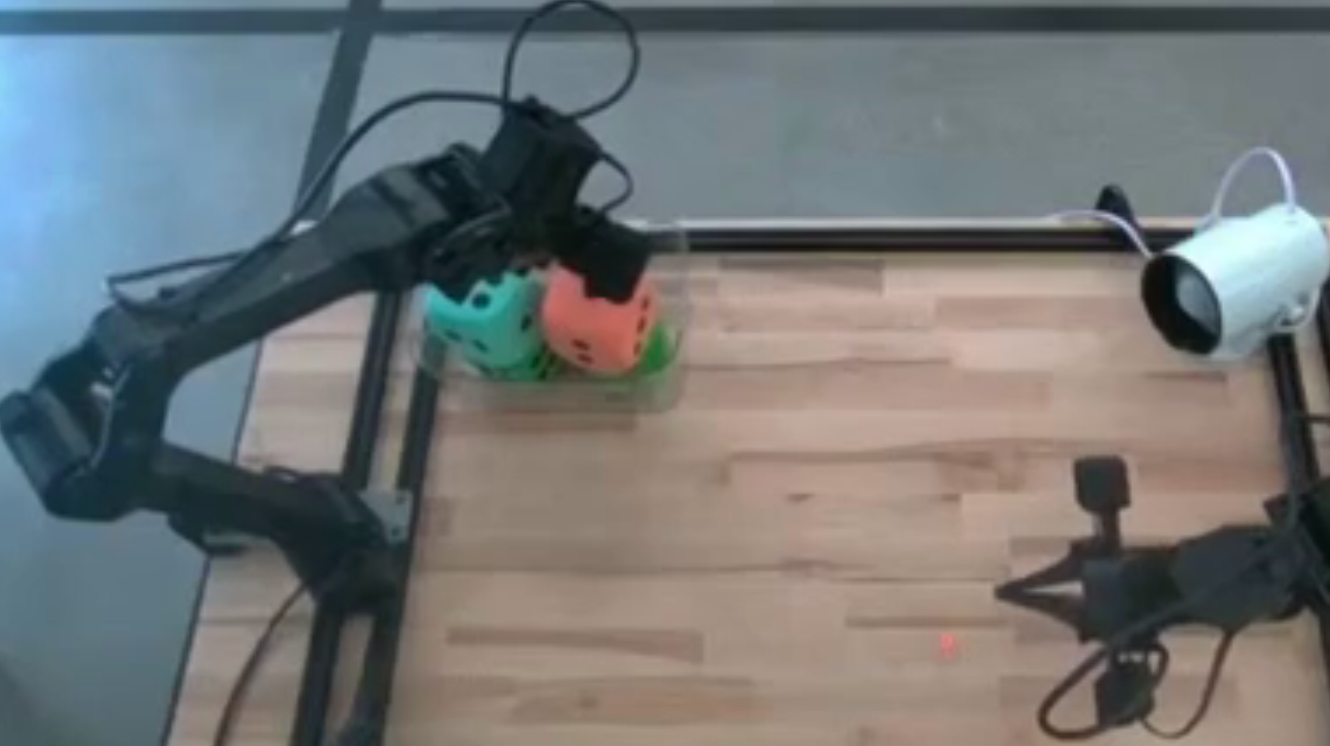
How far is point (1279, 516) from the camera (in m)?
0.71
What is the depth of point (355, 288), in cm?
73.8
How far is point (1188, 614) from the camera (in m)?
0.74
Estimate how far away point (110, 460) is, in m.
0.66
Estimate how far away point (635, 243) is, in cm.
90.2
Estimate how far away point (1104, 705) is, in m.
0.77
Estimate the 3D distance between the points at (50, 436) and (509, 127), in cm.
33.9
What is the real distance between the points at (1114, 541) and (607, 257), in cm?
45.3
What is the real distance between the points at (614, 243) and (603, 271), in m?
0.03
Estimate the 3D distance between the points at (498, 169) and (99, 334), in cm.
26.3
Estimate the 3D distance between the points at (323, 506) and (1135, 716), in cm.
64.7
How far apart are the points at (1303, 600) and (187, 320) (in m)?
0.72
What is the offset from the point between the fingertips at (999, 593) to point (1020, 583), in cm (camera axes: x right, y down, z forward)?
1.3, -1.1, -1.6
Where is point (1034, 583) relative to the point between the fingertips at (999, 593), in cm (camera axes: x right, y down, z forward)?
2.2, -1.2, -2.3
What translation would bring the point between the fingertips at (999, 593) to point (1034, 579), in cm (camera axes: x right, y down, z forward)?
2.2, -1.4, -2.2
